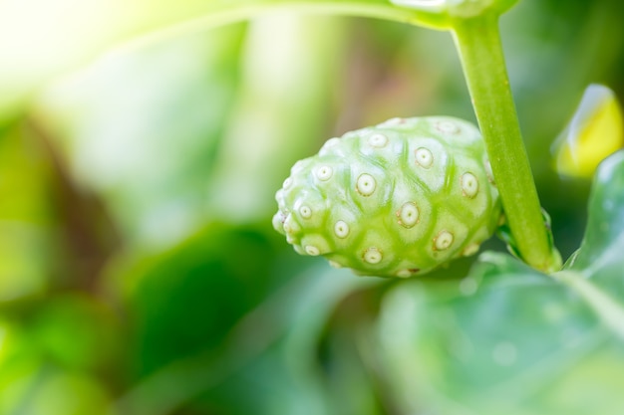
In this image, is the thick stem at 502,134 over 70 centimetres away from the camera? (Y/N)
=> N.
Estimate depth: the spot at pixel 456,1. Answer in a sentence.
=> From where the picture was taken, the spot at pixel 456,1 is about 29 centimetres away.
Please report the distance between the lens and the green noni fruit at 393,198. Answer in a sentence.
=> The green noni fruit at 393,198 is at a depth of 28 centimetres.
